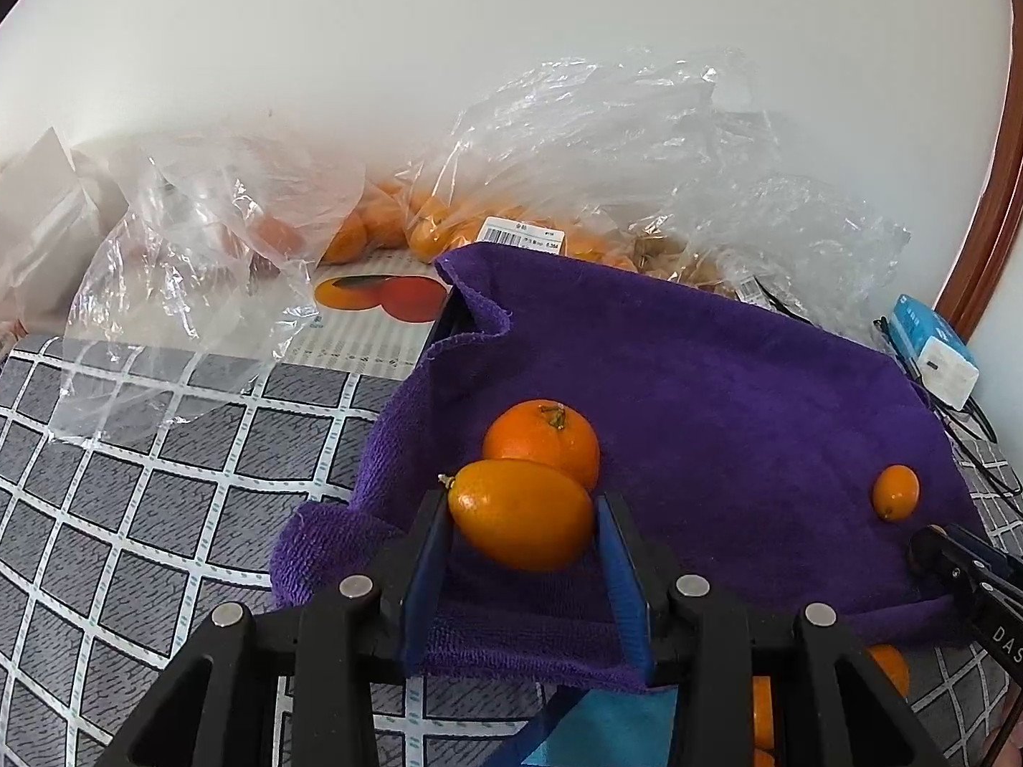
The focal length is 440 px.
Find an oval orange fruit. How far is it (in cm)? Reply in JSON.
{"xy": [897, 486], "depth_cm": 16.9}
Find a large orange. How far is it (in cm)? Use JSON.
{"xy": [551, 434], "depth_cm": 14.6}
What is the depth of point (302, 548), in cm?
9.5
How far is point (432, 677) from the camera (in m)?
0.113
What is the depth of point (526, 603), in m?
0.132
